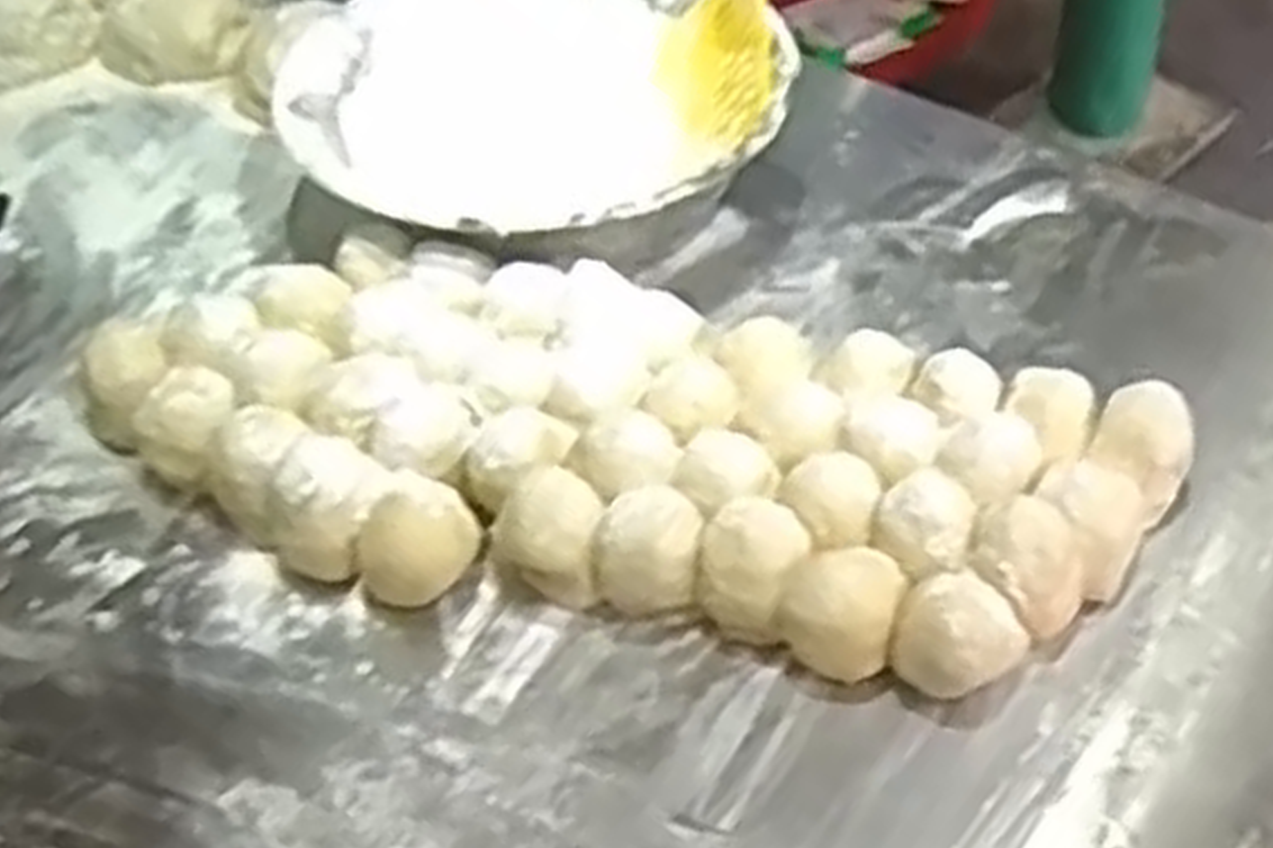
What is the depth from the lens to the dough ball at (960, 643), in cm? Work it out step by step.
Opposite edges: (890, 644), (1031, 644)
Real size parallel to the image plane ≈ 6.1 cm
Apparent size = 1031 - 890 = 141 px
Focal length ≈ 1520 px
Depth = focal length * real size / apparent size = 1520 * 6.1 / 141 = 65.8 cm
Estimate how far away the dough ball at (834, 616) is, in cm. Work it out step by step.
Opposite edges: (845, 547), (845, 686)
Real size parallel to the image plane ≈ 6.1 cm
Apparent size = 686 - 547 = 139 px
Depth = focal length * real size / apparent size = 1520 * 6.1 / 139 = 66.7 cm
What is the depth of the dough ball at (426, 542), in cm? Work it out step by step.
Opposite edges: (412, 474), (412, 612)
Real size parallel to the image plane ≈ 6.3 cm
Apparent size = 612 - 474 = 138 px
Depth = focal length * real size / apparent size = 1520 * 6.3 / 138 = 69.4 cm
